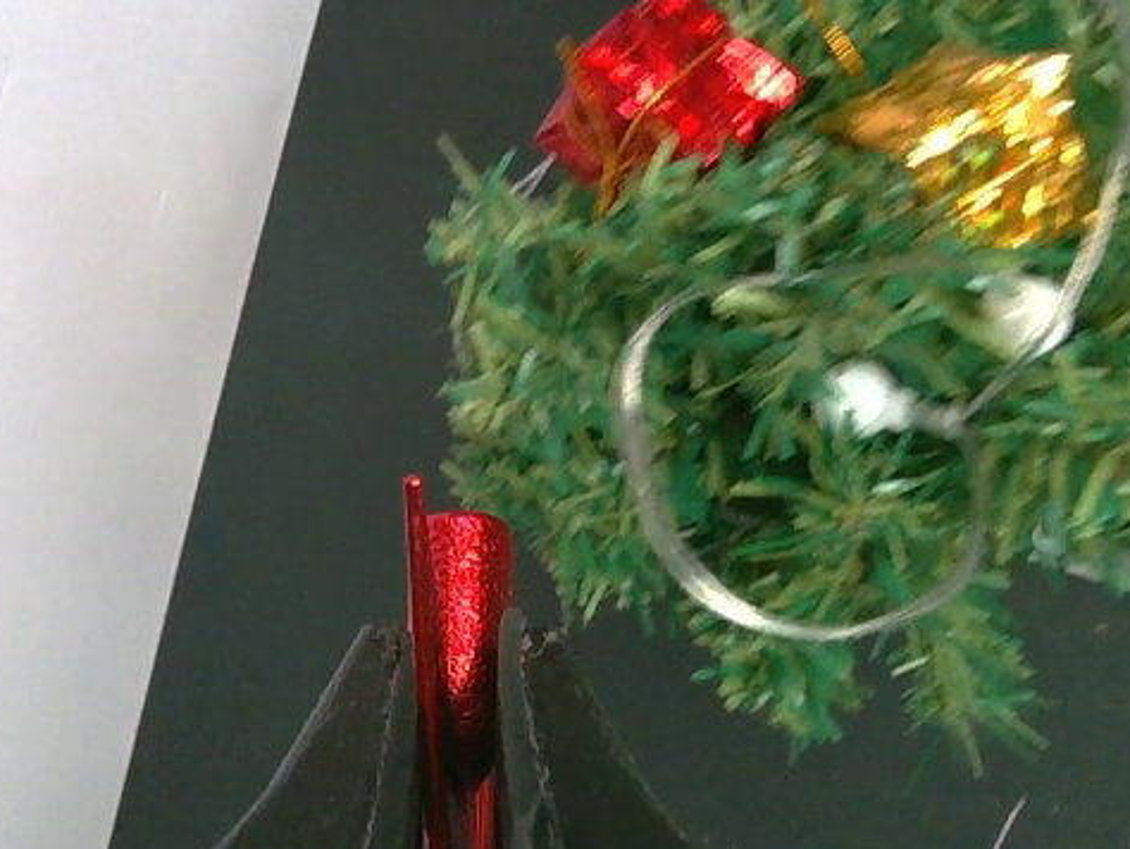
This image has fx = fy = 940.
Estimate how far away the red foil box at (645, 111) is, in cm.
17.4
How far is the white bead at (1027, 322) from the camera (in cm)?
17.0
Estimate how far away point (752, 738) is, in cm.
40.7
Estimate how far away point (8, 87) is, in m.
0.491
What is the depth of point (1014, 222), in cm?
16.5
